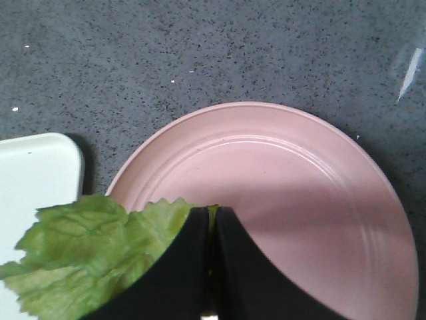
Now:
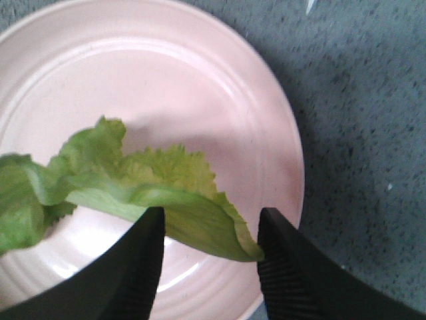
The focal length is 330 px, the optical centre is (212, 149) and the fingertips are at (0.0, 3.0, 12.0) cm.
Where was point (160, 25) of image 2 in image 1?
[282, 127]
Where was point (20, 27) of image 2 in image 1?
[177, 123]
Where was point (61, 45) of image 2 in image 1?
[201, 137]
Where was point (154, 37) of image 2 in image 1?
[276, 136]
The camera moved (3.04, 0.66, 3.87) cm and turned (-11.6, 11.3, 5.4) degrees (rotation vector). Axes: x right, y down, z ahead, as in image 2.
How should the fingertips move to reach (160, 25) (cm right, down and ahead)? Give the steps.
In image 1: (282, 127)
Lens distortion: small
With the camera's turn undone = (282, 127) rotated by (11.6, -11.3, -5.4) degrees = (211, 56)
Shift in x = 211 − 160 = 51 px
Pixels from centre = 211 − 212 = -1 px
Depth = (focal length × move right − pixels from centre × move ahead) / shift = (330 × 3.04 − (-1) × 3.87) / 51 = (1003.2 − (-3.87)) / 51 = 1007.07 / 51 = 19.7 cm
Right of the camera = (x − centre x) × depth / focal length = (160 − 212) × 19.7 / 330 = -3.1 cm
Down from the camera = (y − centre y) × depth / focal length = (25 − 149) × 19.7 / 330 = -7.4 cm
From the fingertips = (right, down, depth) − fingertips = (-3.1, -7.4, 19.7) − (0.0, 3.0, 12.0) = (-3.1, -10.4, 7.7) cm
Between the fingers? no
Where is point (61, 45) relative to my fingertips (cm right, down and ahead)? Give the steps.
In image 1: (201, 137)
Lens distortion: small
With the camera's turn undone = (201, 137) rotated by (11.6, -11.3, -5.4) degrees = (129, 72)
Shift in x = 129 − 61 = 68 px
Pixels from centre = 129 − 212 = -83 px
Depth = (focal length × move right − pixels from centre × move ahead) / shift = (330 × 3.04 − (-83) × 3.87) / 68 = (1003.2 − (-321.21)) / 68 = 1324.41 / 68 = 19.5 cm
Right of the camera = (x − centre x) × depth / focal length = (61 − 212) × 19.5 / 330 = -8.9 cm
Down from the camera = (y − centre y) × depth / focal length = (45 − 149) × 19.5 / 330 = -6.1 cm
From the fingertips = (right, down, depth) − fingertips = (-8.9, -6.1, 19.5) − (0.0, 3.0, 12.0) = (-8.9, -9.1, 7.5) cm
Between the fingers? no
